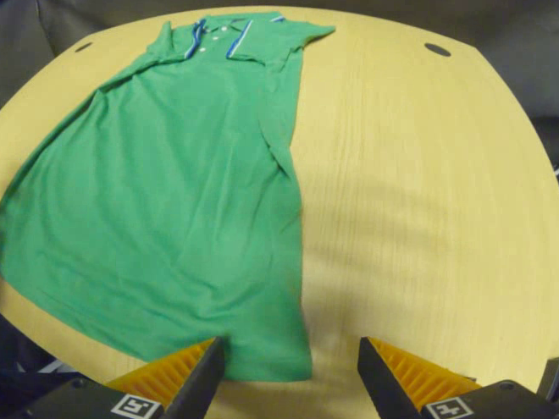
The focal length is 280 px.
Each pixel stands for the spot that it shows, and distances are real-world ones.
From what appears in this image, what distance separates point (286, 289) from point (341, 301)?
38 mm

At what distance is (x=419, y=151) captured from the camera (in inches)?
9.02

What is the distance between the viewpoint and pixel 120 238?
0.18 m

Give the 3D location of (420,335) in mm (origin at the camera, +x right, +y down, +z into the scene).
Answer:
(98, 98, 150)

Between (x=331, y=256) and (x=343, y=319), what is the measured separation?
0.163 ft

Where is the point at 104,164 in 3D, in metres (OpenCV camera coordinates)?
(-0.166, -0.051, 0.216)

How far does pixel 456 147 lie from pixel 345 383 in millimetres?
267

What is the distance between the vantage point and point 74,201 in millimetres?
198

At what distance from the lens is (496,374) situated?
4.87 inches

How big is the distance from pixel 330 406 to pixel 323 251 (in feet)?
0.41

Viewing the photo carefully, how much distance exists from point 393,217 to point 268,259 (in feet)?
0.33

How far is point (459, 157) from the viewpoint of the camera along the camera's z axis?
227 mm

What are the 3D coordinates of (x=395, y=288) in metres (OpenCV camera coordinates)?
(0.081, 0.061, 0.169)

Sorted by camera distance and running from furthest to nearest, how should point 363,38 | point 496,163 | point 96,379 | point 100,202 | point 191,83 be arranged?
point 363,38 → point 191,83 → point 496,163 → point 100,202 → point 96,379

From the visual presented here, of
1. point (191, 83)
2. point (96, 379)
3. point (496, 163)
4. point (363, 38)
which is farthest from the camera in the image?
point (363, 38)

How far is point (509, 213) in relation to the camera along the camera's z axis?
0.19 m

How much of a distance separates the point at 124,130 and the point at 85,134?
5.4 cm

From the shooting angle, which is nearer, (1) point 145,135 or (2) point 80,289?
(2) point 80,289

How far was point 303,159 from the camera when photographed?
0.733 ft

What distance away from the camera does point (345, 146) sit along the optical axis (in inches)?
9.09

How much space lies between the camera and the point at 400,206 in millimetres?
200

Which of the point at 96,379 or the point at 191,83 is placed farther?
the point at 191,83
